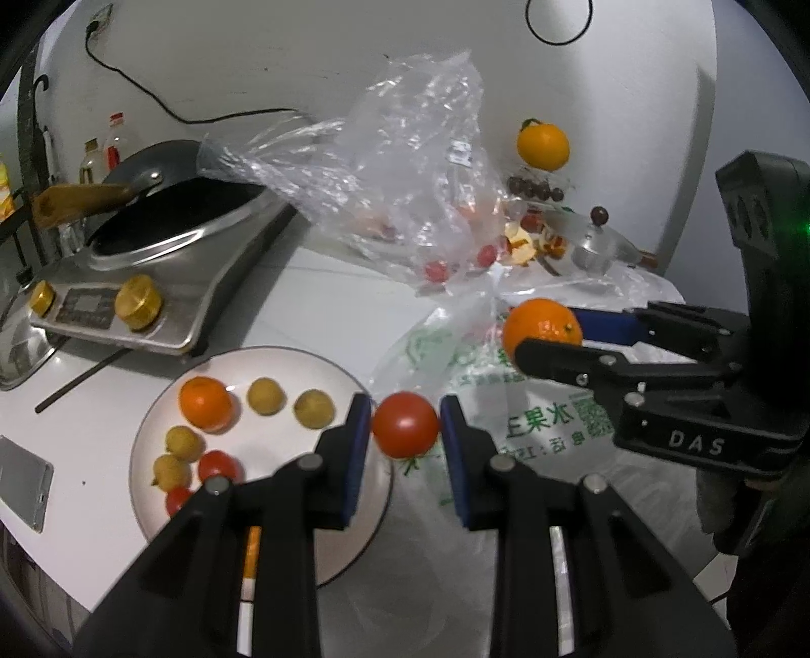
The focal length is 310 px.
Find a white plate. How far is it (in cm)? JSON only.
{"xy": [262, 444], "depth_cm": 18.4}
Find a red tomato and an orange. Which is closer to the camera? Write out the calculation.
Red tomato: pixel (406, 421), depth ~ 11.3 cm
Orange: pixel (206, 405), depth ~ 16.6 cm
Compare the depths: 11.3 < 16.6
Answer: red tomato
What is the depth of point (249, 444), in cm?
18.2
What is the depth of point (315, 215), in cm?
34.3
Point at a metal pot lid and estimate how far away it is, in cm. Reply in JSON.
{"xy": [603, 241], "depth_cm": 35.2}
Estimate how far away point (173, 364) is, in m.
0.23
